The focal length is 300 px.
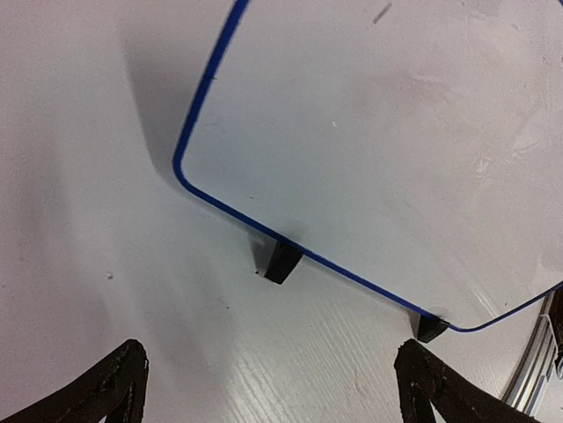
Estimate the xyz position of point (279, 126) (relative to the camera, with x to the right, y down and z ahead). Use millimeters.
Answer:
(3, -40, 146)

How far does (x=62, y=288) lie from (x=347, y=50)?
0.664ft

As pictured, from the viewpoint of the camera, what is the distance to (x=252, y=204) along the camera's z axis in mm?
187

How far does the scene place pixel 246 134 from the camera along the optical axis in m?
0.153

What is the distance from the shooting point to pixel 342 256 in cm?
20.1

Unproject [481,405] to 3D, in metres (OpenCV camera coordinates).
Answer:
(0.050, 0.048, 0.049)

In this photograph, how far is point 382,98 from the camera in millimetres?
122

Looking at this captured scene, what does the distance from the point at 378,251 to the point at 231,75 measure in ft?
0.458

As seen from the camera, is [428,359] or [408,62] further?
[408,62]

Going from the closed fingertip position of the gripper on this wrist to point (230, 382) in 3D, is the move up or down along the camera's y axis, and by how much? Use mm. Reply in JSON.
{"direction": "down", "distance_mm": 60}

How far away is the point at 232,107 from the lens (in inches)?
5.70

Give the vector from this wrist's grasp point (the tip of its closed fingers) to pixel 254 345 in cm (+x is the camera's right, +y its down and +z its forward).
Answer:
(-1.3, 4.0, 9.0)

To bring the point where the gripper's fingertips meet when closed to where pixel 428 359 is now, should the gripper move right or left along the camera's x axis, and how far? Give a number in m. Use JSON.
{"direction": "right", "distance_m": 0.046}

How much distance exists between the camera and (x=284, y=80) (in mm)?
128

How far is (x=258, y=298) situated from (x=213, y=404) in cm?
7.9

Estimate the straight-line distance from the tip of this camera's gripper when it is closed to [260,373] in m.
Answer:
0.102

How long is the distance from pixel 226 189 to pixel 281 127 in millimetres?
58

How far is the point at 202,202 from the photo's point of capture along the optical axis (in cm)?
20.9

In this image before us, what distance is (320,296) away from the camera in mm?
216

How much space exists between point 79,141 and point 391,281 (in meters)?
0.254

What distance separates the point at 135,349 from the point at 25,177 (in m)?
0.165

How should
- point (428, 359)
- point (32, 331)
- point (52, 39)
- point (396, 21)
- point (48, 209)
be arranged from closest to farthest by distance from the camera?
point (428, 359), point (396, 21), point (32, 331), point (48, 209), point (52, 39)

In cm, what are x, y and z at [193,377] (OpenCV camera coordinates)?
(-5.0, 10.6, 16.1)

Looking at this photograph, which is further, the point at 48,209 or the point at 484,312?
the point at 484,312

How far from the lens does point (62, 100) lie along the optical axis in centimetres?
19.3

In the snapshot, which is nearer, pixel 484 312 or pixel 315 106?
pixel 315 106

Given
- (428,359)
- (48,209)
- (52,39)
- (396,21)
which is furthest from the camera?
(52,39)
